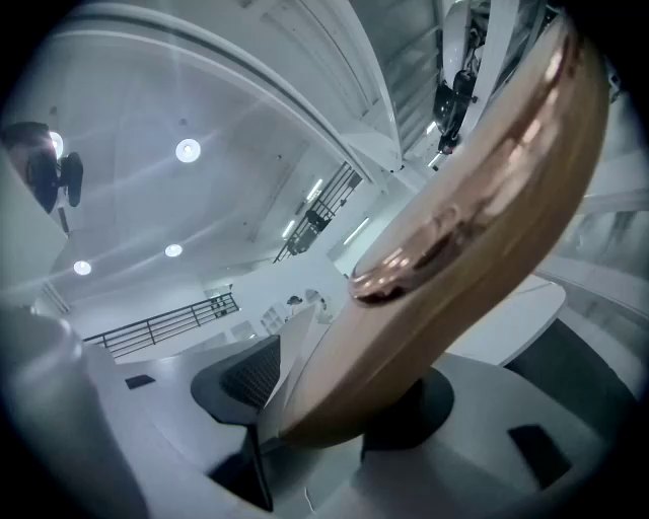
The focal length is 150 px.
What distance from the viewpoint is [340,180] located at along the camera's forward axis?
4340 mm

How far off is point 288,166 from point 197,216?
158.68 inches

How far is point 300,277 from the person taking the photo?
3.376m

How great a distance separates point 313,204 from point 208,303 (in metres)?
5.254

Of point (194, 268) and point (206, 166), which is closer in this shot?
point (206, 166)

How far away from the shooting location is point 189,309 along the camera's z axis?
408.9cm

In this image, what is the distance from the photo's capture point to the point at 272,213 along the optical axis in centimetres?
703.4

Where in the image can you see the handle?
[477, 223]

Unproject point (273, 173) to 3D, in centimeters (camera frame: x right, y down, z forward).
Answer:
(-198.0, -342.8, 551.1)

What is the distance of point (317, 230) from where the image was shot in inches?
197.61

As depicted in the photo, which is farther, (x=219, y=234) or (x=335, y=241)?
(x=219, y=234)

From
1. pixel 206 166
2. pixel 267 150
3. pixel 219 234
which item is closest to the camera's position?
pixel 206 166

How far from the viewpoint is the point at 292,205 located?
24.658 feet

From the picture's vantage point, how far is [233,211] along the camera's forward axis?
554.5 centimetres

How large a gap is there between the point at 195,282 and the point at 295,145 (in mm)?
6653

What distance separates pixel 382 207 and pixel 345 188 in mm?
1357

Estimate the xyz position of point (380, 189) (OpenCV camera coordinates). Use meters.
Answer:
(1.639, -2.007, 3.986)

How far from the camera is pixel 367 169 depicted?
8.674ft
